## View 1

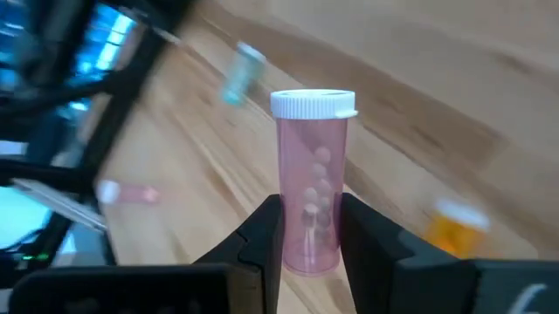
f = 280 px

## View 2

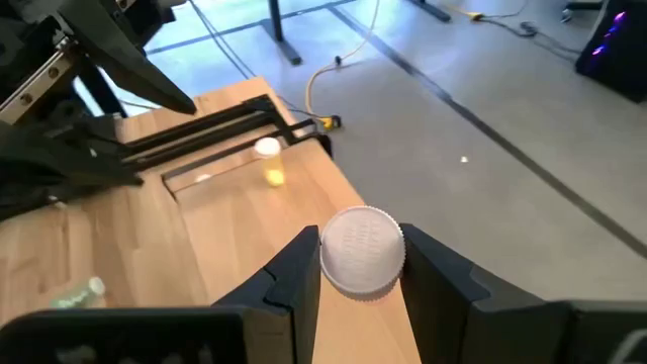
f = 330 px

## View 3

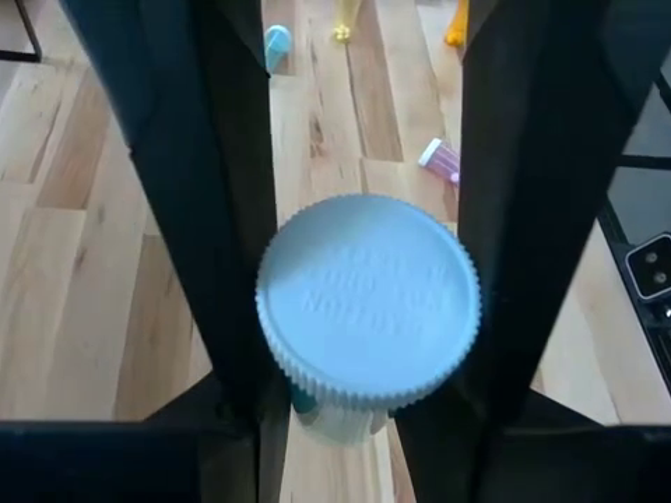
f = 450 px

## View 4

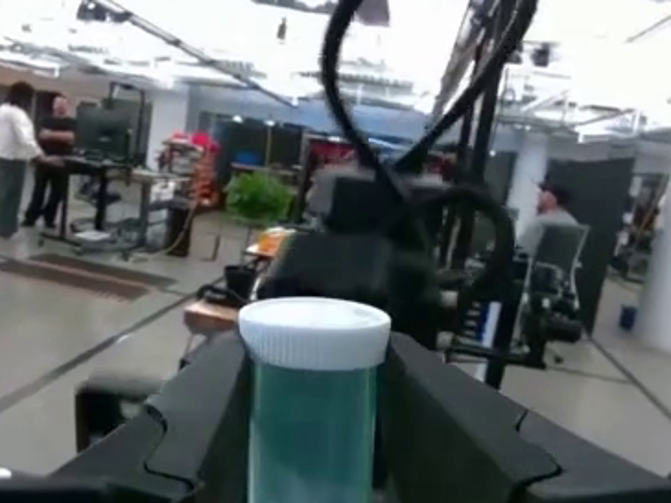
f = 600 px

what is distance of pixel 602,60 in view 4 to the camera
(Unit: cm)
528.3cm
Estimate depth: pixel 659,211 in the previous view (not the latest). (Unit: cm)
168.0cm
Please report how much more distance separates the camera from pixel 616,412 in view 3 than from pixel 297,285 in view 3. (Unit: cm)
28.5cm
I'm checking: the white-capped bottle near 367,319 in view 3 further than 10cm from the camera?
no
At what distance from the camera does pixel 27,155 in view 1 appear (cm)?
46.1cm
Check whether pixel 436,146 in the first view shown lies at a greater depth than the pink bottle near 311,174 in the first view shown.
yes
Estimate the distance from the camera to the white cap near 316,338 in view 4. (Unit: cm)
9.6cm
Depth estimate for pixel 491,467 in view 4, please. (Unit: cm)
6.6cm
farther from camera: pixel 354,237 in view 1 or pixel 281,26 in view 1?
pixel 281,26 in view 1
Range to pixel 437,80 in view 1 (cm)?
19.6cm
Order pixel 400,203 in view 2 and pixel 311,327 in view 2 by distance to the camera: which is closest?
pixel 311,327 in view 2
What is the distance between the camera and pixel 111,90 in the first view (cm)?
44.4cm
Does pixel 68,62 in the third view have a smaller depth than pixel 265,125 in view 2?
yes
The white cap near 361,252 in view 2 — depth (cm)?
9.4cm
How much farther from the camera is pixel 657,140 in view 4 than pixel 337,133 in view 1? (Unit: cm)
529.5cm
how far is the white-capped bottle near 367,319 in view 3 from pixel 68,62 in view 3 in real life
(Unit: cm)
46.0cm
